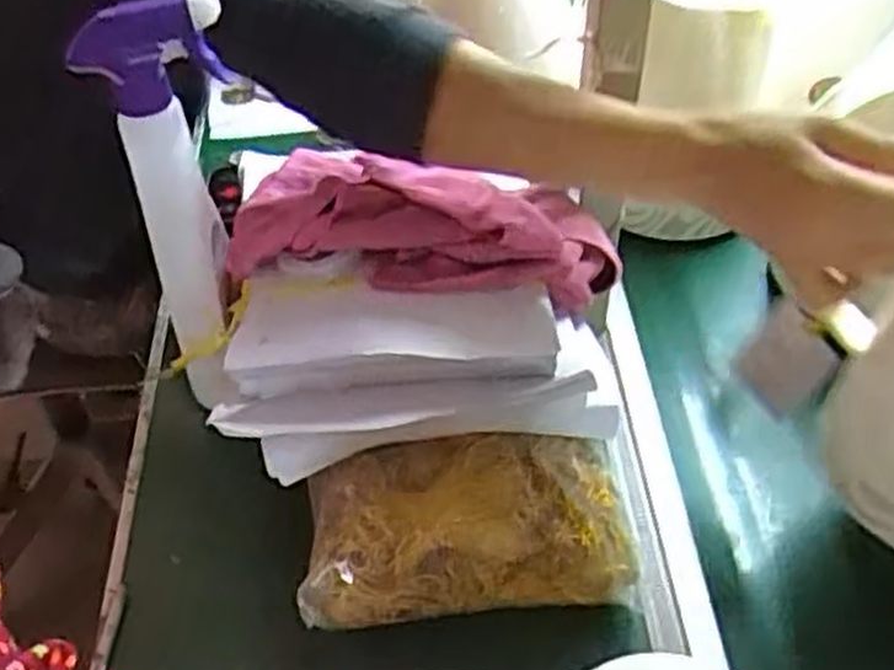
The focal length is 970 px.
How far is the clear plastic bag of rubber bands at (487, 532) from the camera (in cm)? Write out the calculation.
Opposite edges: (296, 591), (636, 557)
True size ≈ 19.0 cm
Apparent size = sqrt((636 - 296)^2 + (591 - 557)^2) = 342 px
Distance from the camera = focal length * true size / apparent size = 970 * 19.0 / 342 = 53.9 cm
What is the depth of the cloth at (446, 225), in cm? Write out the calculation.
Opposite edges: (233, 217), (621, 261)
True size ≈ 22.7 cm
Apparent size = sqrt((621 - 233)^2 + (261 - 217)^2) = 390 px
Distance from the camera = focal length * true size / apparent size = 970 * 22.7 / 390 = 56.5 cm
